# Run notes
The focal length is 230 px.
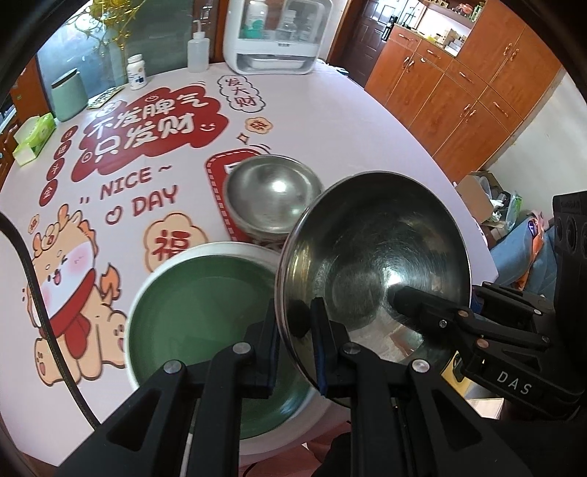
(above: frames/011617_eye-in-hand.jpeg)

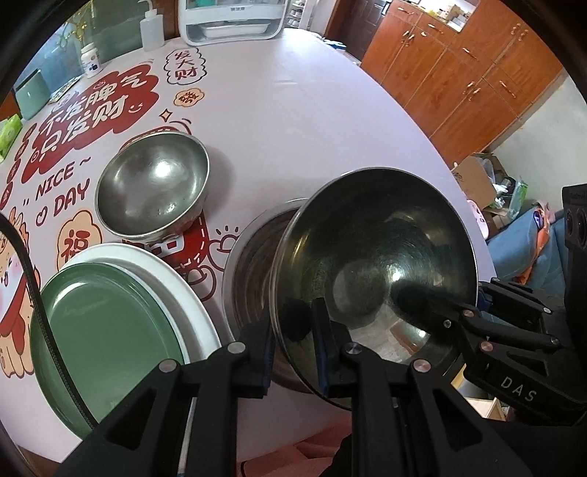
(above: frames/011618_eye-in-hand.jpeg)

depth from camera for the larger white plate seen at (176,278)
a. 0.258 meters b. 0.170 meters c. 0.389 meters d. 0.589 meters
b
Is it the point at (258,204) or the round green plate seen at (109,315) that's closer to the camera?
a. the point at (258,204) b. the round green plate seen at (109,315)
b
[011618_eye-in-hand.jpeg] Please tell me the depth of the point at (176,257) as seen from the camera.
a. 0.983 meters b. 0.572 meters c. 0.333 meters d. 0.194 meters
d
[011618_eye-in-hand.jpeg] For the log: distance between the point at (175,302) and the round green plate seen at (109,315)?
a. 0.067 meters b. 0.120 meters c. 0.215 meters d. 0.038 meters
a
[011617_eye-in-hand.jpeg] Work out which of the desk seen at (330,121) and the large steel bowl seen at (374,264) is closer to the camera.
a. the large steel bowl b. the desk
a
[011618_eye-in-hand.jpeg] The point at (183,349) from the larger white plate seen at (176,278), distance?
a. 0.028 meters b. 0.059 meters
b
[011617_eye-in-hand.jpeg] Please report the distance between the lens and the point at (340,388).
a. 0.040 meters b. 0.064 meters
b
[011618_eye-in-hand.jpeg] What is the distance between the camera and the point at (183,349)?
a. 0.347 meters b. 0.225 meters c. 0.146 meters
c
